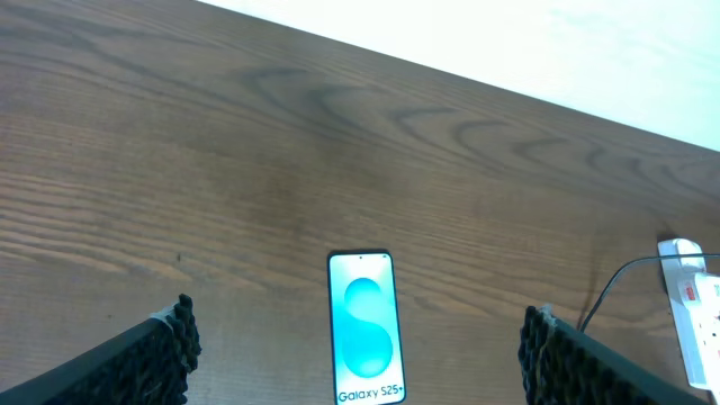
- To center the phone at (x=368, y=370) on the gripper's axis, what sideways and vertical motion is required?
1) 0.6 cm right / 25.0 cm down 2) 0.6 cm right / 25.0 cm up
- 1
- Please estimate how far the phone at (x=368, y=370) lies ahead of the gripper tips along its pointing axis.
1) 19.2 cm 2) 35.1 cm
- 1
